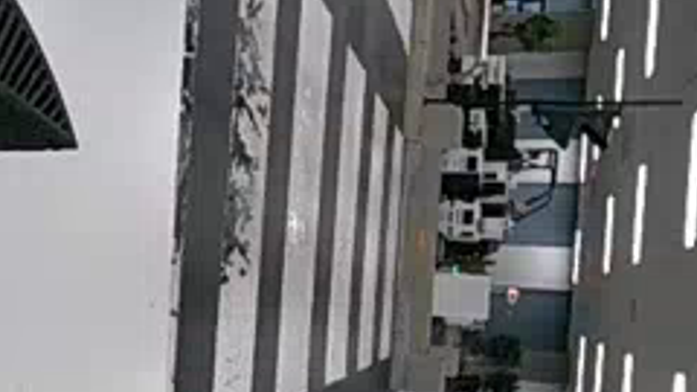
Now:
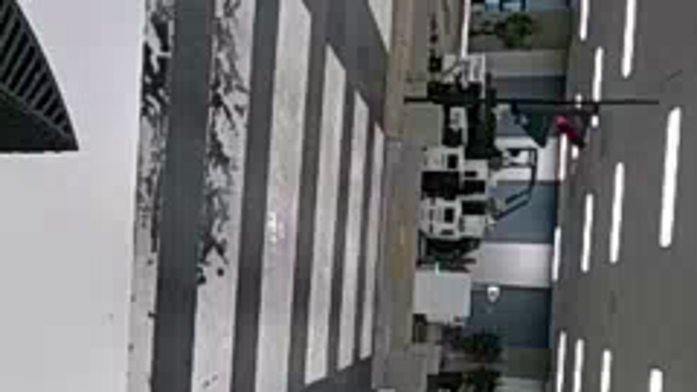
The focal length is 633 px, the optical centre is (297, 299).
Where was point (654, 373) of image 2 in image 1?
[678, 377]
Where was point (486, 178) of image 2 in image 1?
[505, 180]
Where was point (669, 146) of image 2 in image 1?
[693, 147]
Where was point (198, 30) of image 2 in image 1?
[222, 31]
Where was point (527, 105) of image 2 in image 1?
[547, 107]
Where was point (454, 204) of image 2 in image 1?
[473, 206]
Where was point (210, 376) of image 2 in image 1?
[232, 375]
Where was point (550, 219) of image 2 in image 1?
[570, 221]
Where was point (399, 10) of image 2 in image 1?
[419, 10]
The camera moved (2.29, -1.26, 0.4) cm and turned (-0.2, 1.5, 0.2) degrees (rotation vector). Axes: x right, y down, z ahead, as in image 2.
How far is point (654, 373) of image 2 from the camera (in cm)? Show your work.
In image 1: (678, 377)
Lens distortion: small
With the camera's turn undone = (678, 377) rotated by (0.2, -1.5, -0.2) degrees = (656, 372)
Shift in x = 656 - 654 = 2 px, too small to triangulate
Depth: about 589.7 cm
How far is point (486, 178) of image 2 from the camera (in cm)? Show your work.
In image 1: (505, 180)
Lens distortion: small
With the camera's turn undone = (505, 180) rotated by (0.2, -1.5, -0.2) degrees = (487, 178)
Shift in x = 487 - 486 = 1 px, too small to triangulate
Depth: about 971.7 cm
